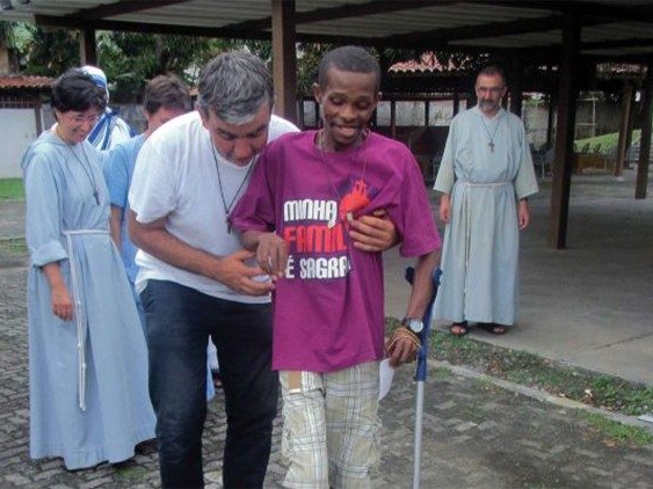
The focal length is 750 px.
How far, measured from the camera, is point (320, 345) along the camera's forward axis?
2.18 metres

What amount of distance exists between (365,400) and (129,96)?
67.0 feet

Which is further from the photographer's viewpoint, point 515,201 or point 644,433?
point 515,201

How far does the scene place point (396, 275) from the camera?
24.2 ft

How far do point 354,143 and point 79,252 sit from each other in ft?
5.37

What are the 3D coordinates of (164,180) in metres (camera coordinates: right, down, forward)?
(-0.50, -0.20, 2.30)

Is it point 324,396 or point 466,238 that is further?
point 466,238

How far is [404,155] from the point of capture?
2.23 metres

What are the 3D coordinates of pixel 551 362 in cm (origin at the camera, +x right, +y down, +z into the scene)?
(142, 74, 479)

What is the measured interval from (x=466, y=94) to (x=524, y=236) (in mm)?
8400

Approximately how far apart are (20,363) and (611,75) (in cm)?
1801

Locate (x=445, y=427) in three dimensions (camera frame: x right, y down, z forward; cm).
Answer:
(61, 93, 386)

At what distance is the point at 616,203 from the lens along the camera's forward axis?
1333 centimetres

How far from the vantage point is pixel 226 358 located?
258cm

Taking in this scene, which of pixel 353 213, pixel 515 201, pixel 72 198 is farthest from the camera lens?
pixel 515 201

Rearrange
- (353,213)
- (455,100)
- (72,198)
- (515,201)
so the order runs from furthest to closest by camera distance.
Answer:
(455,100), (515,201), (72,198), (353,213)

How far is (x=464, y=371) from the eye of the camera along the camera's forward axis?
4679mm

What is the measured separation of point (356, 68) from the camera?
2.11 metres

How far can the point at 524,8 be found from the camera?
8.00 m

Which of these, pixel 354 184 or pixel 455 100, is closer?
pixel 354 184

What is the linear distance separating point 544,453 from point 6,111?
2217 cm

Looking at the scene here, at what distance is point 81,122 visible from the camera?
323 cm

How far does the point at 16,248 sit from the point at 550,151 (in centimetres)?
1332
